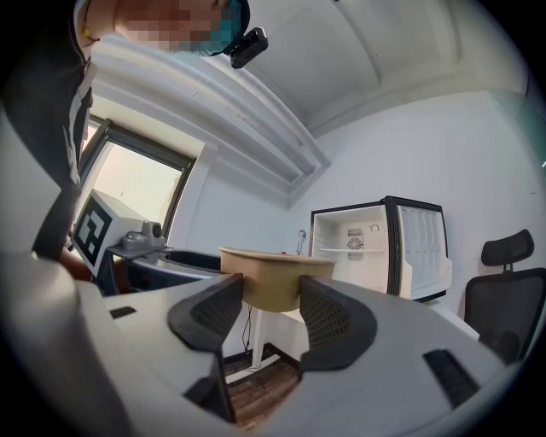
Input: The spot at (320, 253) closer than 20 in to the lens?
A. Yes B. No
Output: B. No
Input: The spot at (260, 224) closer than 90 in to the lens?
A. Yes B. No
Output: A. Yes
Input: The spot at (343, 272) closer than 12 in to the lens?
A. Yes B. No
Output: B. No
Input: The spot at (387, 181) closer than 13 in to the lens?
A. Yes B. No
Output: B. No
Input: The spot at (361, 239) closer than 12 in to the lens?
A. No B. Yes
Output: A. No
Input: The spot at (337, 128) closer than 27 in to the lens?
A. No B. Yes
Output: A. No
